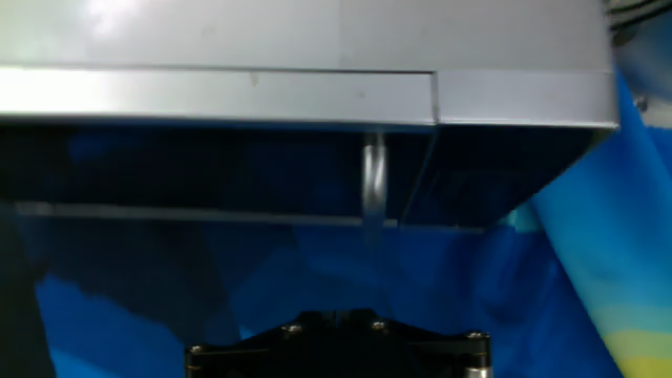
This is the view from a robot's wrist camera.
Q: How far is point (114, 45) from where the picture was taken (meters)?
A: 0.216 meters
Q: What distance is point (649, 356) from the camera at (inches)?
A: 15.4 inches
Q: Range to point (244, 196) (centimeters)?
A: 36.4 centimeters
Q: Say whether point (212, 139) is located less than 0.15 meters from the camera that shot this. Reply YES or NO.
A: NO
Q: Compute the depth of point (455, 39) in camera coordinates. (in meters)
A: 0.207 meters
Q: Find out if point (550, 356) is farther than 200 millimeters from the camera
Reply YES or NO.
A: YES
